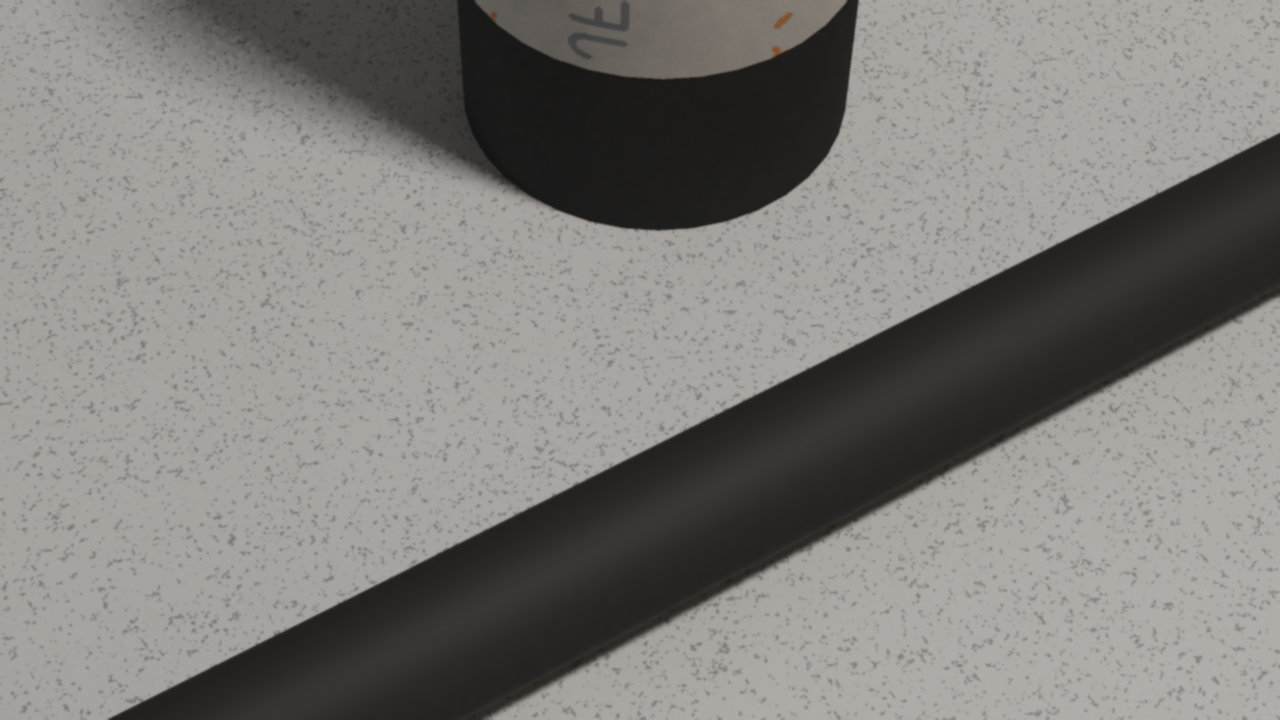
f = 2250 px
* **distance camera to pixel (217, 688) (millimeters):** 332
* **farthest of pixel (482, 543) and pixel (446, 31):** pixel (446, 31)
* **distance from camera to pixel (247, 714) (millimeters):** 329
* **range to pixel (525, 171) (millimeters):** 423
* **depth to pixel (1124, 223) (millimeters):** 393
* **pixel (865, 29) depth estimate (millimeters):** 457
